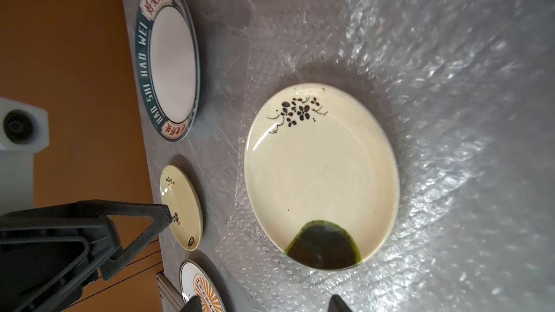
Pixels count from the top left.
[request] Determine the axial distance between the fingertips and the cream plate at <179, 196>. I need it in millimetres.
[reply] 316
[request] Does reaching the bubble wrap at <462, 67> mean moving the hand left or right?
[reply] right
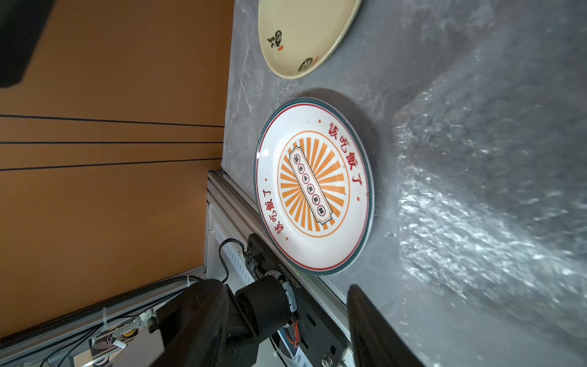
[request] Determine the axial distance between the fingertips and the plate at <312, 168>. I need it in millimetres.
[reply] 148
[request] Does reaching the plate at <312, 168> mean moving the hand left or right?
[reply] right
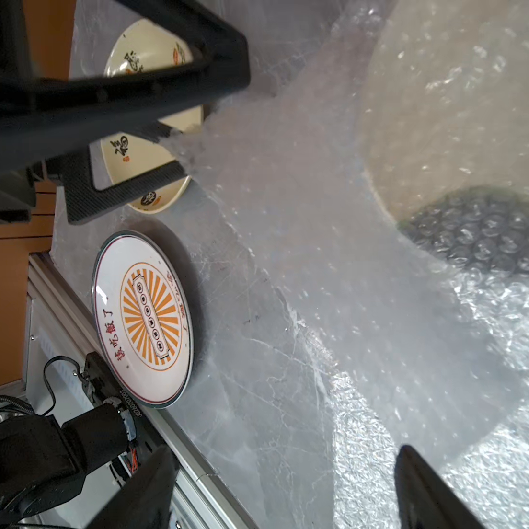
[request] Determine the axial distance between the fingertips and the cream plate at <138, 298>. I need it in millimetres.
[reply] 253
[request] Does reaching the cream plate at <138, 298> mean moving the hand left or right?
[reply] left
